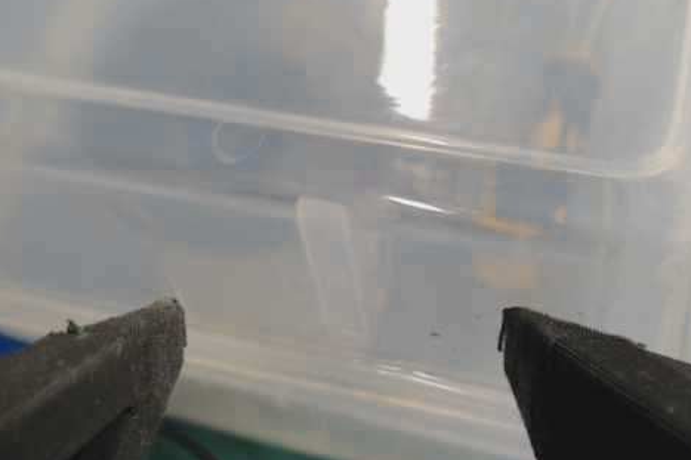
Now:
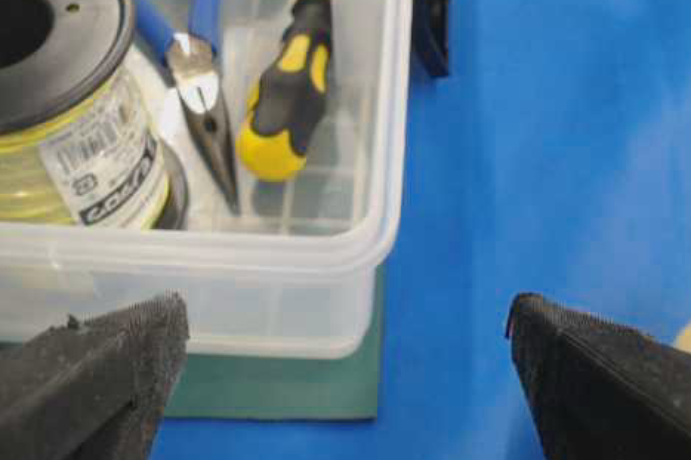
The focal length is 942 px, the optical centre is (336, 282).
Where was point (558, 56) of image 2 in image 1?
out of view
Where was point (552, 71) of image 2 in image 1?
out of view
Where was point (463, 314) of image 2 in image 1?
out of view
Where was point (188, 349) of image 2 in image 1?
out of view
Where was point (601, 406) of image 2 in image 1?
on the gripper
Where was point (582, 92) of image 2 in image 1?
out of view
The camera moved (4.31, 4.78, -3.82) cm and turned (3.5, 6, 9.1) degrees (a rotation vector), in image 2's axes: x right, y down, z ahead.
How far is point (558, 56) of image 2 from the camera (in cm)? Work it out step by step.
In image 1: out of view, so can't triangulate
Depth by eye ≈ 37.8 cm
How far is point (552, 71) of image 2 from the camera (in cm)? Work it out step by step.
In image 1: out of view, so can't triangulate
Depth by eye ≈ 37.4 cm
